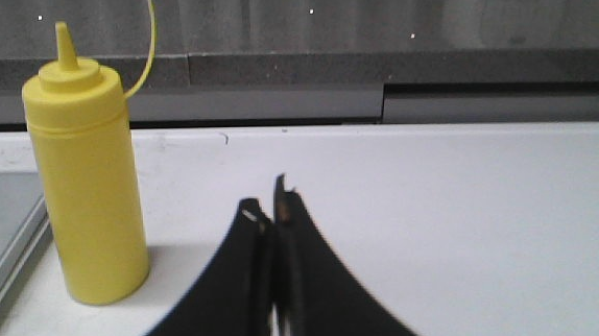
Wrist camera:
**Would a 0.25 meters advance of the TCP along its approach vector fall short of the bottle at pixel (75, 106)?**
no

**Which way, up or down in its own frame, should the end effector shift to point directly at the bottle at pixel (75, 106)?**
The gripper should go down.

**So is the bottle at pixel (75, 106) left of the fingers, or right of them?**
Hmm, left.

